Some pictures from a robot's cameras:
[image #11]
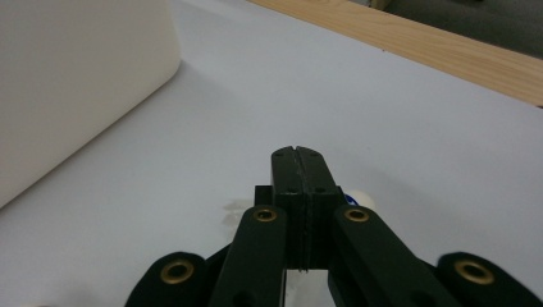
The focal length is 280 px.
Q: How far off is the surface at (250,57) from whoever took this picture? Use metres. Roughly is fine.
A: 0.26 meters
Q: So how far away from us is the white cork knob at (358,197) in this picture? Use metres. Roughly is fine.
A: 0.18 meters
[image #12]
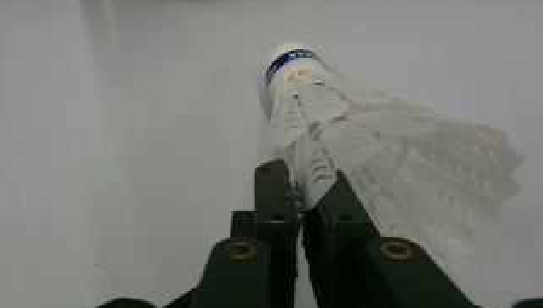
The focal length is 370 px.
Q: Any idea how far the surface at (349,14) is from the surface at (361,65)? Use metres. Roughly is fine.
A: 0.03 meters
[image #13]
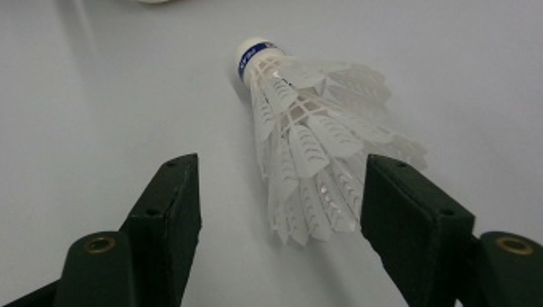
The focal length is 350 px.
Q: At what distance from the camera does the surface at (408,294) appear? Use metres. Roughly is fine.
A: 0.08 meters
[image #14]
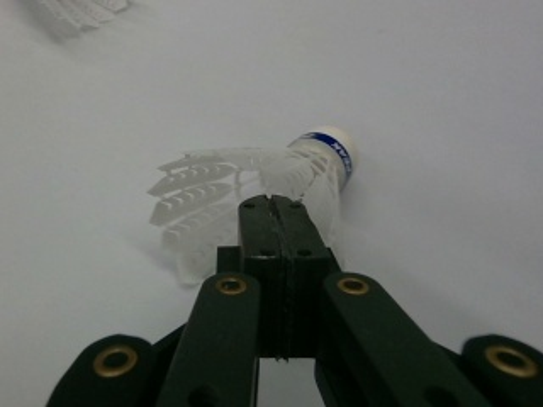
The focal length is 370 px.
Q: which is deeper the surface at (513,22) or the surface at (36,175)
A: the surface at (513,22)
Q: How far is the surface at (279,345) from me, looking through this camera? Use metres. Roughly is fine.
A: 0.08 meters
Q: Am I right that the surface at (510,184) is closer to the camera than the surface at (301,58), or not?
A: yes
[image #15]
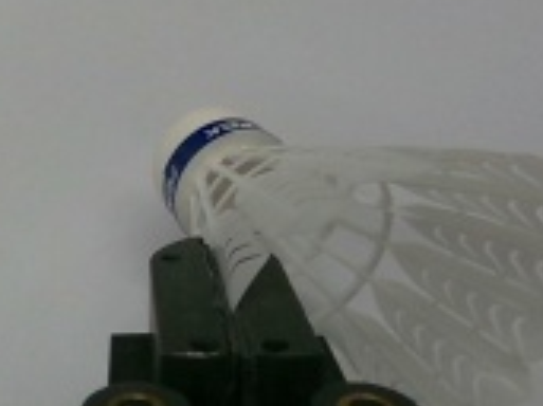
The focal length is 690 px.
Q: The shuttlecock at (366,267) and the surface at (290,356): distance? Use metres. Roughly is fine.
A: 0.05 meters
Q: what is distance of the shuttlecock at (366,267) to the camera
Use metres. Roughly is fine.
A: 0.13 meters
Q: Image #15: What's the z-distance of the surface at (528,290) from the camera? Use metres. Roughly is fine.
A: 0.13 meters
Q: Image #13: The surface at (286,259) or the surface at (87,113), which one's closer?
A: the surface at (286,259)
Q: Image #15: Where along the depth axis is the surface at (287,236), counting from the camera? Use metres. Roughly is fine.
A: 0.12 meters
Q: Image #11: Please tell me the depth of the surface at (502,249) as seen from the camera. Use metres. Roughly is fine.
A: 0.15 meters
